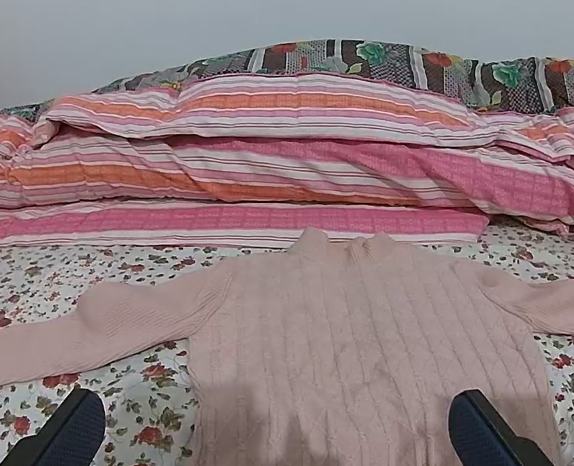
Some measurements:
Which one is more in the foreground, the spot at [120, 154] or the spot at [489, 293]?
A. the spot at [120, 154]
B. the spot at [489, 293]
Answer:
B
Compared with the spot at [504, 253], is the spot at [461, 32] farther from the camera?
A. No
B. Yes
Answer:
B
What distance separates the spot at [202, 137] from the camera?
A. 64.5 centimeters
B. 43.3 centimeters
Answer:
A
